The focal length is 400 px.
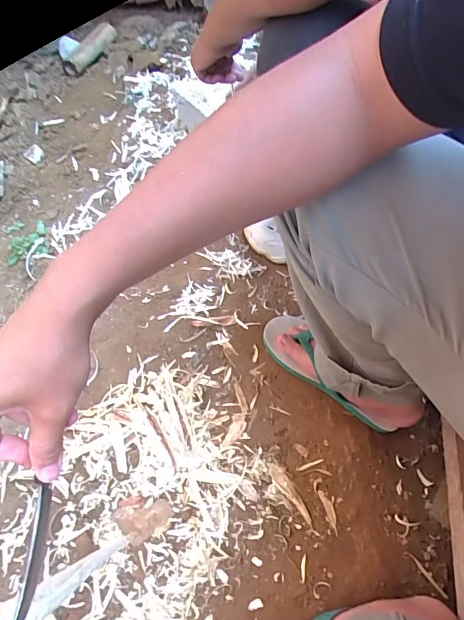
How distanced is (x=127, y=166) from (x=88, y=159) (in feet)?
0.42

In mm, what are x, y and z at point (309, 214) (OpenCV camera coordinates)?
(64, -80, 337)

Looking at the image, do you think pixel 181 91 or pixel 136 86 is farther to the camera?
pixel 136 86

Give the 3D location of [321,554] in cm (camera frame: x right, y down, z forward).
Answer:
(12.4, 33.9, 56.0)

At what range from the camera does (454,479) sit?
1.874 feet

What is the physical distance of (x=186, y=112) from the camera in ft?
3.10

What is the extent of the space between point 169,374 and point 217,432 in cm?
12.1

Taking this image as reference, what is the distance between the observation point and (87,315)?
267 millimetres

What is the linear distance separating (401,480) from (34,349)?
1.856ft

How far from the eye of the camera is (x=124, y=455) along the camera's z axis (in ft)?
1.99

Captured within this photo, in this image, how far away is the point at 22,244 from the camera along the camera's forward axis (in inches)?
33.87

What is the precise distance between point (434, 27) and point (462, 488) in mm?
567

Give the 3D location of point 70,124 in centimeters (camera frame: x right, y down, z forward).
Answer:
(-45.8, -52.6, 114.5)

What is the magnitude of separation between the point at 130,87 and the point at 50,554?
1225mm

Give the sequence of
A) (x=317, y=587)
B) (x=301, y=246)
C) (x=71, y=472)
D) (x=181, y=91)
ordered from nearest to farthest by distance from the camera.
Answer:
1. (x=301, y=246)
2. (x=317, y=587)
3. (x=71, y=472)
4. (x=181, y=91)

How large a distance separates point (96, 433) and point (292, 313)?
0.38 meters

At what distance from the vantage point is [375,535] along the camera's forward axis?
57.0 cm

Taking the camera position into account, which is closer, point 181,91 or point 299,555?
point 299,555

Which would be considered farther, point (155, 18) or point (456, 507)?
point (155, 18)

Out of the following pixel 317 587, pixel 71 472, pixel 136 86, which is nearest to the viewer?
pixel 317 587

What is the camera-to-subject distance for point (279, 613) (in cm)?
53.8

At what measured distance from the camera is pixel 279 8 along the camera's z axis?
0.43 metres

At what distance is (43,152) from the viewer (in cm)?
108.8
